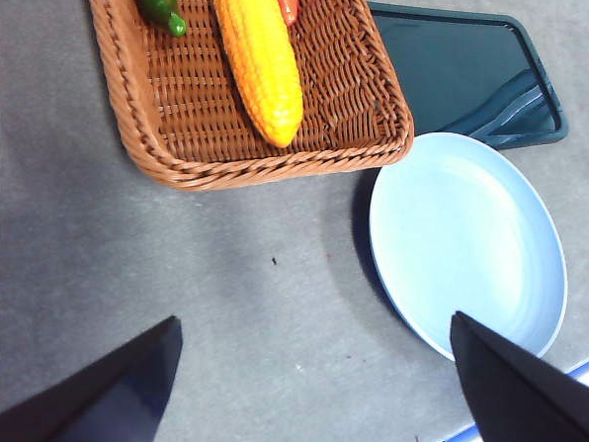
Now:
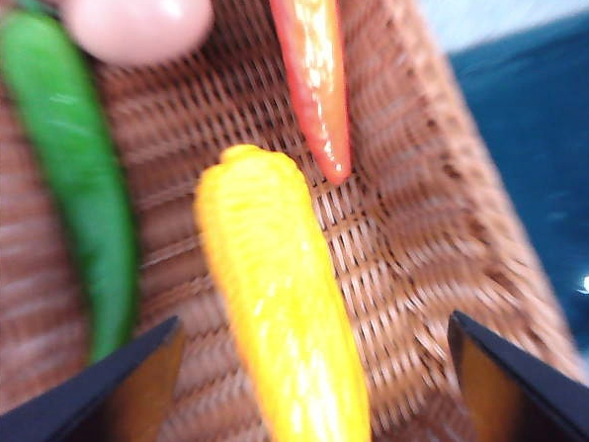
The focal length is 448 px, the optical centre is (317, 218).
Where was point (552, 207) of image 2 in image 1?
hidden
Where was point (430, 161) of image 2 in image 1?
[338, 15]
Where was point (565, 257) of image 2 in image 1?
hidden
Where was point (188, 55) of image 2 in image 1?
out of view
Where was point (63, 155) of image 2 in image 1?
out of view
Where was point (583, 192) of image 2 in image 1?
[408, 88]
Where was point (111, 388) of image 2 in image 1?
on the gripper
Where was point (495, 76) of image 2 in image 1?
hidden
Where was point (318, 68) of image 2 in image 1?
out of view
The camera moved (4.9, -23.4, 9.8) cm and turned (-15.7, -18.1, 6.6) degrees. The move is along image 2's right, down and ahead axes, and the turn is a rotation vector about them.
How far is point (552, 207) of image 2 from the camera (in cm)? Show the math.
Same point in image 1: hidden, so can't triangulate
Depth by eye ≈ 23.3 cm
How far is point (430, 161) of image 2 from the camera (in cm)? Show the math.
Same point in image 1: (338, 15)
Lens distortion: small
Without the rotation = (338, 15) rotated by (15.7, 18.1, -6.6) degrees = (468, -192)
Parallax in y = -192 - 161 = -353 px
Pixels from centre = -192 - 218 = -410 px
Depth = (focal length * move down - pixels from centre * move ahead) / parallax = (448 * (-23.4) - (-410) * 9.8) / (-353) = (-10483.2 - (-4018)) / (-353) = -6465.2 / (-353) = 18.3 cm
